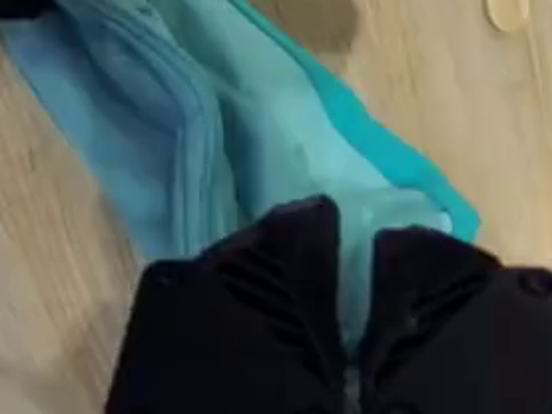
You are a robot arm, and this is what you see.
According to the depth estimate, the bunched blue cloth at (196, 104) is 234 millimeters from the camera.
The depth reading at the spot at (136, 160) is 260 millimeters.
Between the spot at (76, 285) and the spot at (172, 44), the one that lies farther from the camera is the spot at (76, 285).
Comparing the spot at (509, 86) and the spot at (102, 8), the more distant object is the spot at (509, 86).
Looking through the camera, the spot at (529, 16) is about 371 millimeters away.
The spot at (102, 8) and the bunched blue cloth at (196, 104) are 46 millimeters apart.
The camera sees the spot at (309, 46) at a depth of 347 millimeters.
